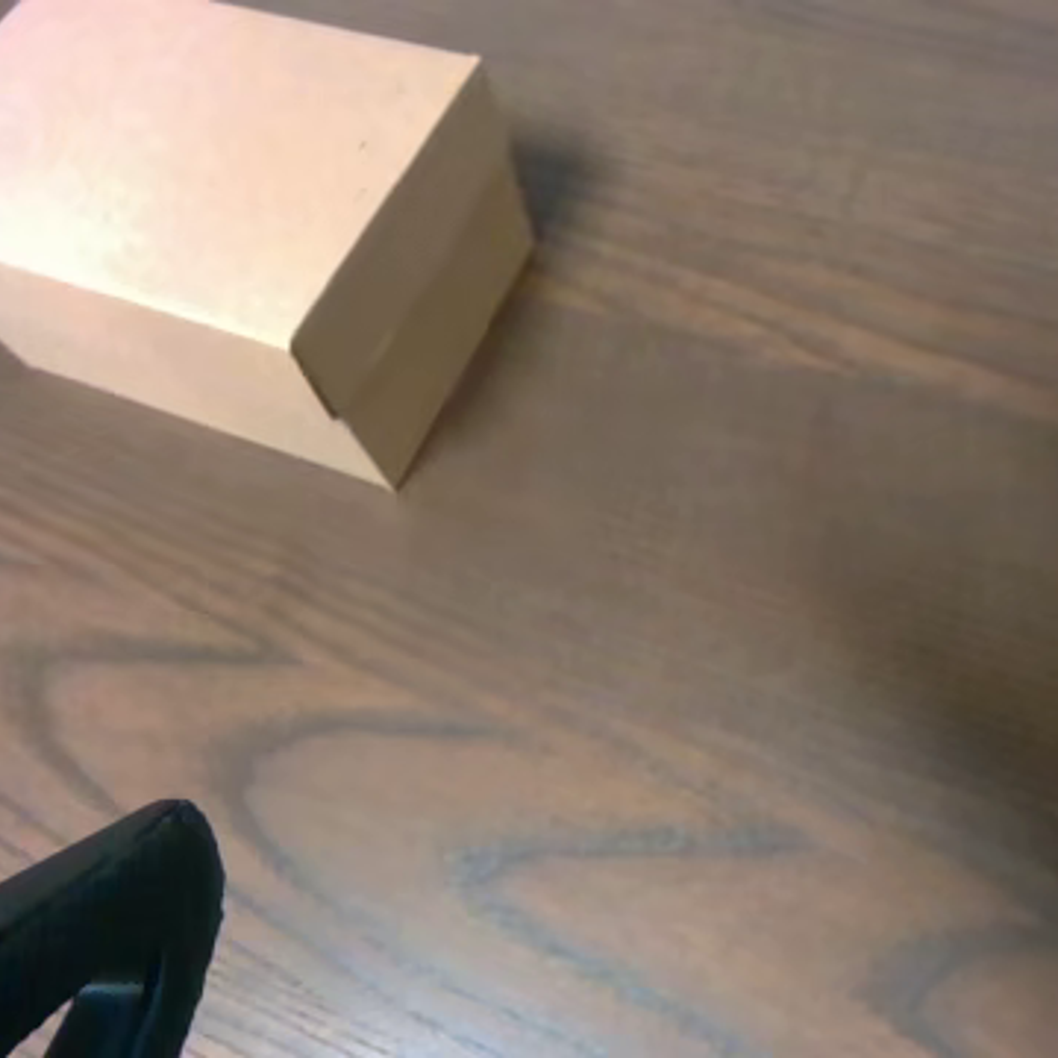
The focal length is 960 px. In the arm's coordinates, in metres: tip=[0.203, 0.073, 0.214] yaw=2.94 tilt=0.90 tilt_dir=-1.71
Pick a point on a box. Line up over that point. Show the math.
Box: at (192, 180)
Going straight down, the gripper lands at: (732, 966)
Error right in the image ≈ -0.168 m
Error up in the image ≈ 0.229 m
Image right, in the arm's axes = (cos(yaw), sin(yaw)) = (cos(2.94), sin(2.94)) = (-0.980, 0.200)
Image up, in the arm's axes = (-sin(yaw), cos(yaw)) = (-0.200, -0.980)
Move = error right × image right + error up × image up = -0.168 × (-0.980, 0.200) + 0.229 × (-0.200, -0.980) = (0.119, -0.258) m
Target = tip + move = (0.203, 0.073) + (0.119, -0.258) = (0.322, -0.185) m
Distance to move = √(0.119² + (-0.258)²) = 0.284 m
Already lined up (within 0.02 m)? 0.284 ≥ 0.02, so no
